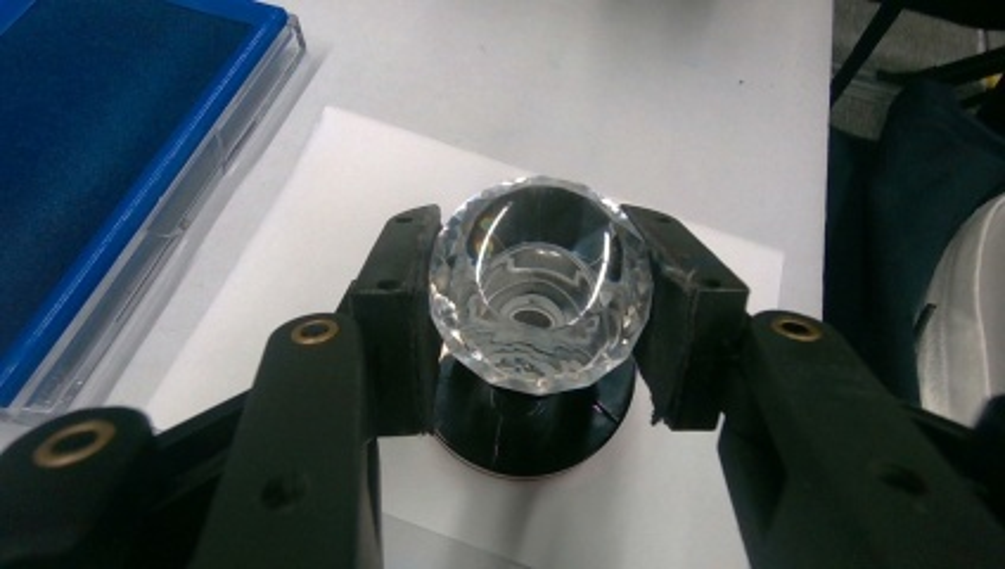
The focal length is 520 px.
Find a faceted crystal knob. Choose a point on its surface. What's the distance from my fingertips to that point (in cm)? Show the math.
Where the fingertips would meet: at (525, 262), depth: about 10.8 cm
Faceted crystal knob: at (539, 266), depth: about 9.9 cm
Ahead = object depth - fingertip depth = 9.9 - 10.8 = -0.9 cm
Right of the fingertips: about 0.2 cm
Down from the fingertips: about 0.1 cm
Total distance = sqrt(ahead^2 + right^2 + down^2) = sqrt((-0.9)^2 + 0.2^2 + 0.1^2) = 0.9 cm
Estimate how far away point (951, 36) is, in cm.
118.2
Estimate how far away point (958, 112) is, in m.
0.249
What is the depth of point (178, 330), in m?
0.135
